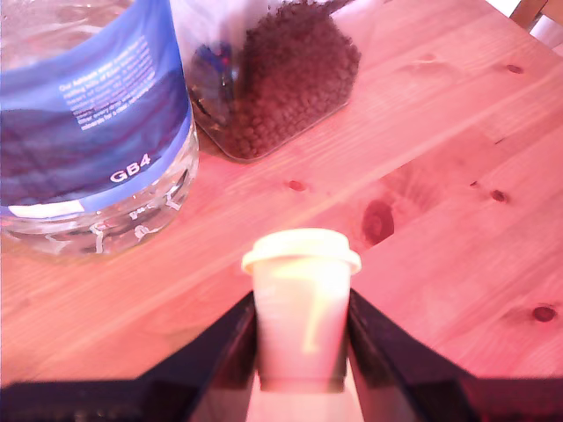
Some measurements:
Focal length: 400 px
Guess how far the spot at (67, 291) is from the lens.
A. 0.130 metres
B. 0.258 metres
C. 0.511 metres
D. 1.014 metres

B.

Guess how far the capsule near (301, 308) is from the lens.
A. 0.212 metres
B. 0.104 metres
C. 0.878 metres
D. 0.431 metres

B.

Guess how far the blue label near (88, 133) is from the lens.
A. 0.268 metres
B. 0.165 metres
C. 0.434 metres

B.

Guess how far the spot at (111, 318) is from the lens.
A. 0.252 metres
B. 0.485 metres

A.

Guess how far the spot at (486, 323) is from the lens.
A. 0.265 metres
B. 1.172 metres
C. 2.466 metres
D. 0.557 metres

A.

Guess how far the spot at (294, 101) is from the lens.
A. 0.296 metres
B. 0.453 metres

A.

